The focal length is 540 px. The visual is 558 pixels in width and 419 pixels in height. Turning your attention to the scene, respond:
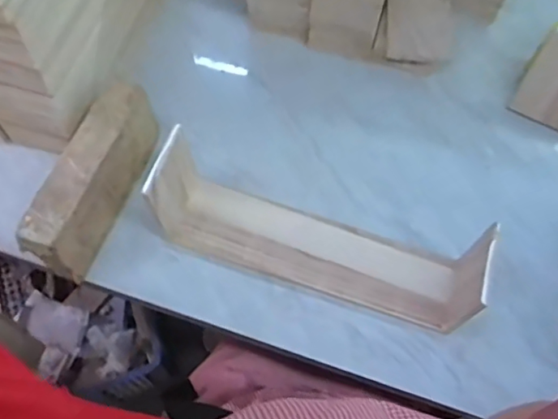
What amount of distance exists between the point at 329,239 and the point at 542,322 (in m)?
0.255

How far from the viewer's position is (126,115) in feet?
1.919

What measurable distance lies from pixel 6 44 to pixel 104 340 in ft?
2.782

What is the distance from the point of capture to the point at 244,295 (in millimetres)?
610

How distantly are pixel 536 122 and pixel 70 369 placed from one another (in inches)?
40.89

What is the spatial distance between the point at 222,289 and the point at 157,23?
0.383 metres

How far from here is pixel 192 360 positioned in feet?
3.931

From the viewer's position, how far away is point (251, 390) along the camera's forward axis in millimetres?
667

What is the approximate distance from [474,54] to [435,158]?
8.10 inches

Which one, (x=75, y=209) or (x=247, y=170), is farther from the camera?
(x=247, y=170)

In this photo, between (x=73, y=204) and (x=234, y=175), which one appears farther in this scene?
(x=234, y=175)

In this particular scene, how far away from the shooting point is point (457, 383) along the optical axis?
580 millimetres

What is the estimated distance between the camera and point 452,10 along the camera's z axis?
77.2 cm

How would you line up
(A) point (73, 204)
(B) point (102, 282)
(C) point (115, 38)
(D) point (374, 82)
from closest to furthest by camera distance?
(A) point (73, 204) < (B) point (102, 282) < (C) point (115, 38) < (D) point (374, 82)

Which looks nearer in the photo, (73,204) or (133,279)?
(73,204)

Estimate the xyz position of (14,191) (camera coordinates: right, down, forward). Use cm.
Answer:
(-31.3, -2.2, 64.2)

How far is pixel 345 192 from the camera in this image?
2.205ft

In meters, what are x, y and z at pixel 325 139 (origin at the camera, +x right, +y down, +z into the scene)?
(0.061, -0.091, 0.706)

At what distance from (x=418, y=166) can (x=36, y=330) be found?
93.2 centimetres

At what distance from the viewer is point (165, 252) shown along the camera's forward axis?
626 millimetres

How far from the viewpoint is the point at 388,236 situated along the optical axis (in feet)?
2.131

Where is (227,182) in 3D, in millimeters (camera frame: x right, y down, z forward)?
(-63, -33, 667)

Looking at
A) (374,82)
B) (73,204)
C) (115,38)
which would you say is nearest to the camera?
(73,204)
